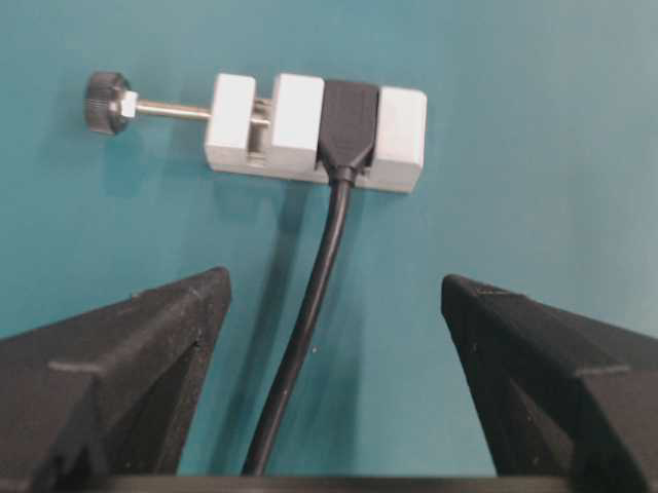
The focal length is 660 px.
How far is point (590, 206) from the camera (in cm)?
22.0
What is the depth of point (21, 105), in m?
0.217
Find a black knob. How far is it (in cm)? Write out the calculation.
Location: (106, 87)
Opposite edges: (106, 132), (108, 72)
Apparent span = sqrt((108 - 106)^2 + (132 - 72)^2) = 60 px
Real span ≈ 1.8 cm
Distance = focal length * real span / apparent span = 660 * 1.8 / 60 = 19.8 cm
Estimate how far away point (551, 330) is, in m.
0.111
